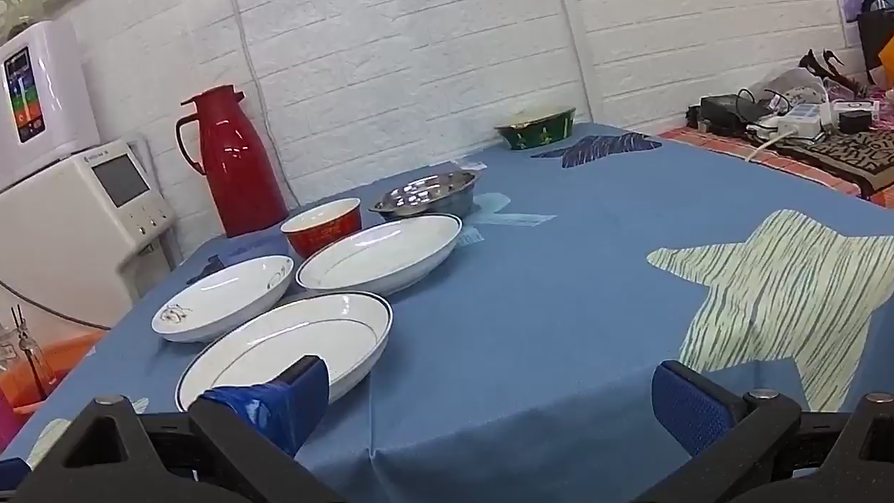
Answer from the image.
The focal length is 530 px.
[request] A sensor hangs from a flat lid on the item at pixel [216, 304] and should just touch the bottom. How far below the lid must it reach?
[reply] 3 centimeters
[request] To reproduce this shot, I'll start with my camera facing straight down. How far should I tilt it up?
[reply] 71°
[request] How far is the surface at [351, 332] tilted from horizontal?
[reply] 10°
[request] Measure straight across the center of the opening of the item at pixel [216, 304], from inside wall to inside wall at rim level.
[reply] 17 centimeters
